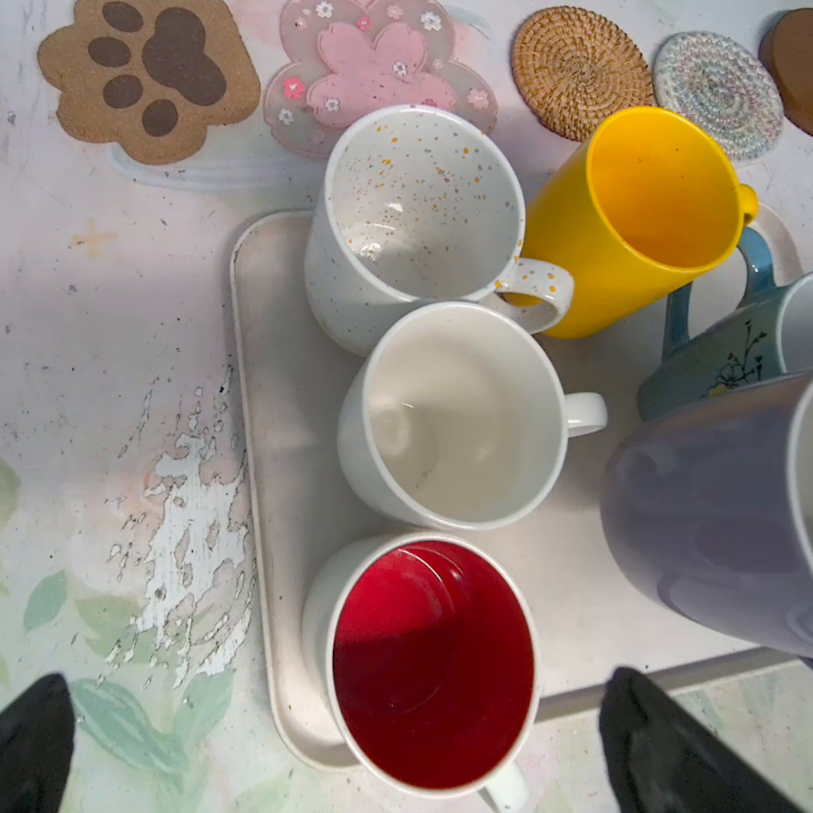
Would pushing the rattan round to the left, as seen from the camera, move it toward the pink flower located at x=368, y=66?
yes

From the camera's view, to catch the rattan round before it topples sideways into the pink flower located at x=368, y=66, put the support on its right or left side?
left

